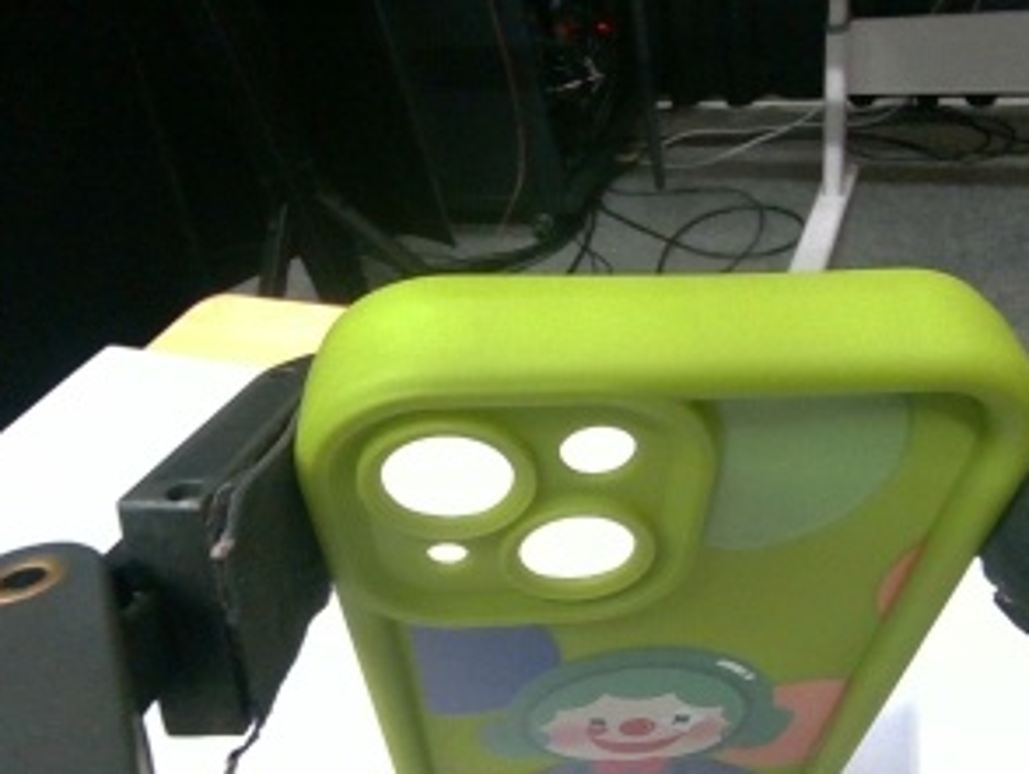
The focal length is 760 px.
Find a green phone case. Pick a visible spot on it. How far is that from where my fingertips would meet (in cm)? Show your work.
Where the fingertips would meet: pixel (636, 396), depth ≈ 11.2 cm
Green phone case: pixel (663, 481), depth ≈ 7.5 cm
Forward = object depth - fingertip depth = 7.5 - 11.2 = -3.7 cm
Right of the fingertips ≈ 0.0 cm
Down from the fingertips ≈ 0.6 cm
Distance = √(forward² + right² + down²) = √((-3.7)² + 0.0² + 0.6²) = 3.7 cm
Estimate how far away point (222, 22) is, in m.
1.30
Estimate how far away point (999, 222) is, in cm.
154.4
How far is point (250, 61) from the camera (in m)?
1.36
